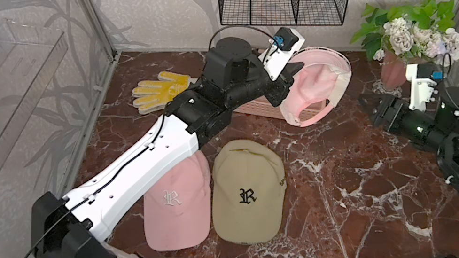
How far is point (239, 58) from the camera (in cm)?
52.4
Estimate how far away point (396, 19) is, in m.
0.862
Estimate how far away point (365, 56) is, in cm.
90.9
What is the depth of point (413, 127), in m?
0.622
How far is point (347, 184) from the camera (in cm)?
92.2
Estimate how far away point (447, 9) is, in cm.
89.4
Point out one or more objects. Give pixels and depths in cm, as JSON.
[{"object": "beige baseball cap", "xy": [248, 179], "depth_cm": 83.0}, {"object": "artificial flower bouquet green leaves", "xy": [426, 28], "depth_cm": 87.0}]
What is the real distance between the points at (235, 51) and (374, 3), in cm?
75.5
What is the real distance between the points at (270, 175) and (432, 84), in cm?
43.2
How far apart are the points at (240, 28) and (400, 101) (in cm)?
32.9
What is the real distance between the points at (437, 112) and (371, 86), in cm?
57.4
